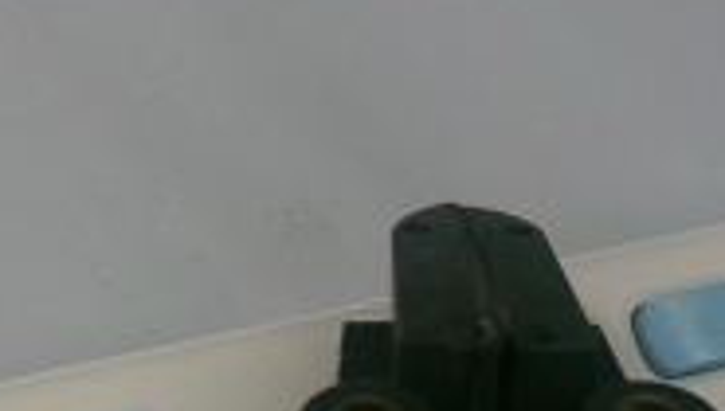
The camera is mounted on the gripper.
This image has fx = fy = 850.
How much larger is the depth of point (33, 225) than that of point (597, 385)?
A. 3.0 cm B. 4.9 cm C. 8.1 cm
C.

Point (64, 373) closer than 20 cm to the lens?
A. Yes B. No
A.

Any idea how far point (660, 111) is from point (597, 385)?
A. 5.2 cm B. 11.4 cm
B.

